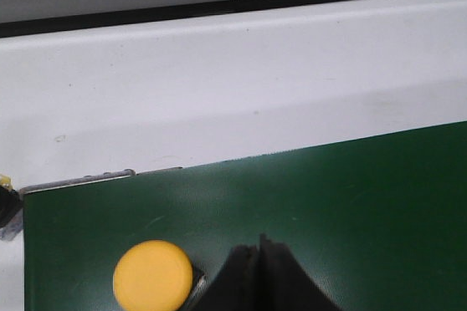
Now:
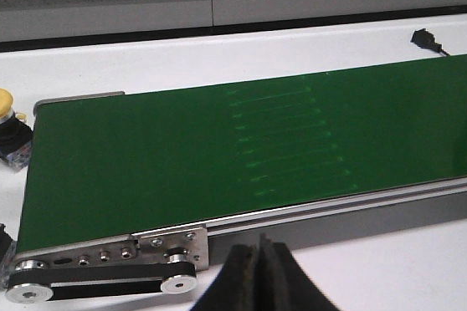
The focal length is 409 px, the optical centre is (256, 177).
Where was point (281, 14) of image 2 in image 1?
out of view
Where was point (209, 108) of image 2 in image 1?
[243, 197]
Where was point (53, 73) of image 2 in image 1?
[35, 80]
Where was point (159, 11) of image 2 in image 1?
out of view
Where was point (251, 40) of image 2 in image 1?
[286, 23]
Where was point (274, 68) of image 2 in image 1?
[315, 73]
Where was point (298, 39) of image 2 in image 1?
[346, 22]
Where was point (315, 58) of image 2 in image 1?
[368, 55]
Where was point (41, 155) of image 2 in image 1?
[38, 279]
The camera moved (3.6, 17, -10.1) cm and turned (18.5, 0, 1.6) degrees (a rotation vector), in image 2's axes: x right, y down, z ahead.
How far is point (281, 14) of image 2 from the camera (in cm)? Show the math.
Match in image 1: out of view, so can't triangulate
Estimated depth ≈ 57.2 cm
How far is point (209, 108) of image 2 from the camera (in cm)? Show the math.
Match in image 1: (243, 197)
Lens distortion: small
Corrected for the turn = (243, 197) rotated by (-18.5, 0, -1.6) degrees = (245, 337)
Disparity in y = 337 - 108 = 229 px
Pixels from centre = 337 - 177 = 160 px
Depth = (focal length × move down - pixels from centre × move ahead) / disparity = (409 × 17 - 160 × (-10.1)) / 229 = (6953 - (-1616)) / 229 = 8569 / 229 = 37.4 cm
